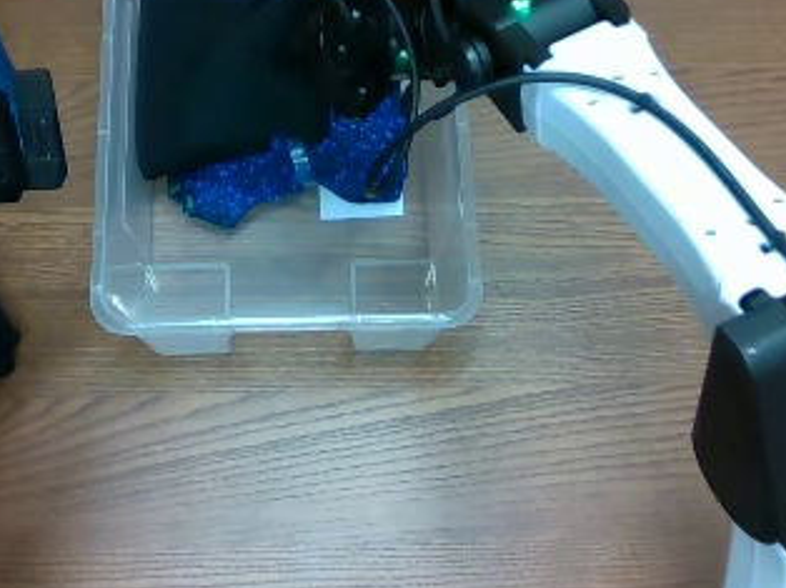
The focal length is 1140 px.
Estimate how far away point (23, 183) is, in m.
0.638
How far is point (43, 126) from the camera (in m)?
0.634
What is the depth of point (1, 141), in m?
0.616
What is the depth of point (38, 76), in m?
0.626
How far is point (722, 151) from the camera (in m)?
0.521
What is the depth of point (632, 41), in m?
0.569
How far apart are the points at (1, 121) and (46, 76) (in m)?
0.037
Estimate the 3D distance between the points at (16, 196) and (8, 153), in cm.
2.6
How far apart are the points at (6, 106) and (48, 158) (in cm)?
4.6
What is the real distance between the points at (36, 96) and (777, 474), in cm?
41.8
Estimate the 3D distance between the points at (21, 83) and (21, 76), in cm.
0.4
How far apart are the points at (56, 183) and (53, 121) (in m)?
0.039
